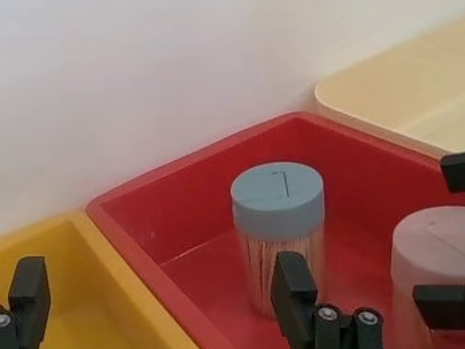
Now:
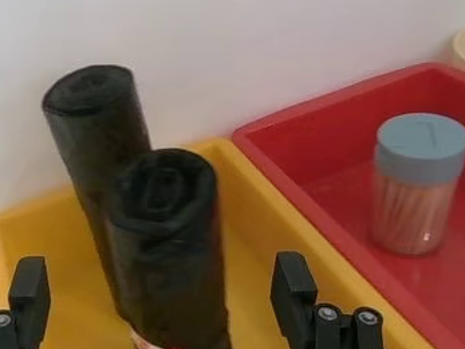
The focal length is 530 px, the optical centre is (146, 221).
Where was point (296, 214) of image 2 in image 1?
[143, 288]
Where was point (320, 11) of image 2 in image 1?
[165, 69]
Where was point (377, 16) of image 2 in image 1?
[228, 71]
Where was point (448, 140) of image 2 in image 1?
[302, 188]
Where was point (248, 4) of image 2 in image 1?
[81, 66]
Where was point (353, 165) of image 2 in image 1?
[232, 226]
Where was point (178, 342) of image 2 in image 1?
out of view
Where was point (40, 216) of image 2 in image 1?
out of view
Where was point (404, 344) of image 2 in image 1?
out of view
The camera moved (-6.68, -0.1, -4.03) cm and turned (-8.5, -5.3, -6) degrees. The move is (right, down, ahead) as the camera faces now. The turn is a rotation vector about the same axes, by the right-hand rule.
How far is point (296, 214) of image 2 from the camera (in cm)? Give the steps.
Same point in image 1: (143, 288)
Lens distortion: small
With the camera's turn undone = (143, 288) rotated by (8.5, 5.3, 6) degrees = (189, 211)
Shift in x = 189 − 296 = -107 px
Pixels from centre = 189 − 146 = 43 px
Depth = (focal length × move right − pixels from centre × move ahead) / shift = (530 × (-6.68) − 43 × (-4.03)) / (-107) = (-3540.4 − (-173.29)) / (-107) = -3367.11 / (-107) = 31.5 cm
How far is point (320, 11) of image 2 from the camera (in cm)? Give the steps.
Same point in image 1: (165, 69)
Lens distortion: small
With the camera's turn undone = (165, 69) rotated by (8.5, 5.3, 6) degrees = (238, -17)
Shift in x = 238 − 320 = -82 px
Pixels from centre = 238 − 146 = 92 px
Depth = (focal length × move right − pixels from centre × move ahead) / shift = (530 × (-6.68) − 92 × (-4.03)) / (-82) = (-3540.4 − (-370.76)) / (-82) = -3169.64 / (-82) = 38.7 cm
